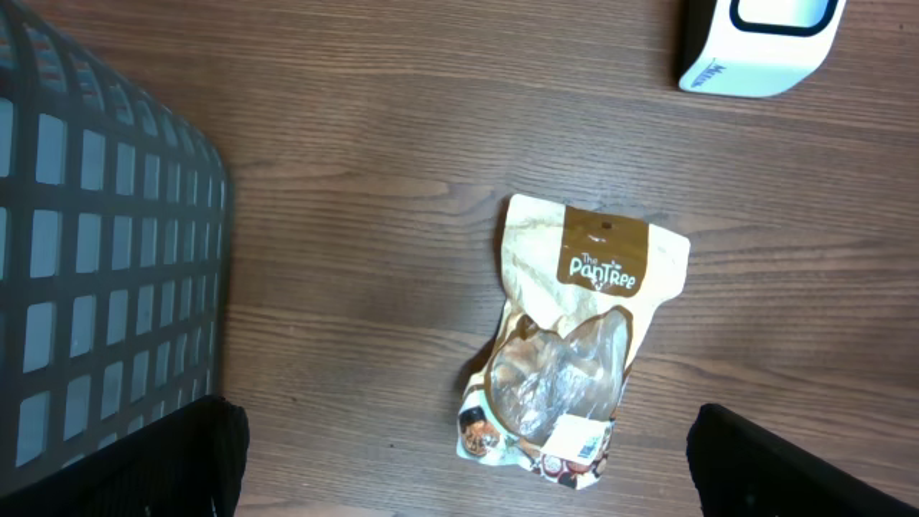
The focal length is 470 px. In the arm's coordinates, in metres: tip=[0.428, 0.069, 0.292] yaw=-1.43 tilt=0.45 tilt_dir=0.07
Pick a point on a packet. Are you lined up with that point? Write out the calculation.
Packet: pixel (592, 264)
Spot straight below the gripper: (449, 296)
Offset right in the image ≈ 0.107 m
Offset up in the image ≈ 0.028 m
Image right, in the arm's axes = (cos(yaw), sin(yaw)) = (cos(-1.43), sin(-1.43)) = (0.140, -0.990)
Image up, in the arm's axes = (-sin(yaw), cos(yaw)) = (0.990, 0.140)
Move = offset right × image right + offset up × image up = 0.107 × (0.140, -0.990) + 0.028 × (0.990, 0.140) = (0.043, -0.102) m
Goal = tip + move = (0.428, 0.069) + (0.043, -0.102) = (0.471, -0.033) m
Distance to move = √(0.043² + (-0.102)²) = 0.111 m
Lined up (within 0.02 m)? 0.111 ≥ 0.02, so no
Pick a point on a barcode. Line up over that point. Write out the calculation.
Barcode: pixel (589, 447)
Spot straight below the gripper: (449, 296)
Offset right in the image ≈ 0.113 m
Offset up in the image ≈ -0.118 m
Image right, in the arm's axes = (cos(yaw), sin(yaw)) = (cos(-1.43), sin(-1.43)) = (0.140, -0.990)
Image up, in the arm's axes = (-sin(yaw), cos(yaw)) = (0.990, 0.140)
Move = offset right × image right + offset up × image up = 0.113 × (0.140, -0.990) + (-0.118) × (0.990, 0.140) = (-0.101, -0.128) m
Goal = tip + move = (0.428, 0.069) + (-0.101, -0.128) = (0.327, -0.059) m
Distance to move = √((-0.101)² + (-0.128)²) = 0.163 m
Lined up already (within 0.02 m)? 0.163 ≥ 0.02, so no
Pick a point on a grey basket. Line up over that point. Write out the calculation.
Grey basket: pixel (117, 188)
Spot straight below the gripper: (449, 296)
Offset right in the image ≈ -0.163 m
Offset up in the image ≈ 0.067 m
Image right, in the arm's axes = (cos(yaw), sin(yaw)) = (cos(-1.43), sin(-1.43)) = (0.140, -0.990)
Image up, in the arm's axes = (-sin(yaw), cos(yaw)) = (0.990, 0.140)
Move = offset right × image right + offset up × image up = -0.163 × (0.140, -0.990) + 0.067 × (0.990, 0.140) = (0.044, 0.171) m
Goal = tip + move = (0.428, 0.069) + (0.044, 0.171) = (0.472, 0.240) m
Distance to move = √(0.044² + 0.171²) = 0.177 m
Lined up already (within 0.02 m)? 0.177 ≥ 0.02, so no
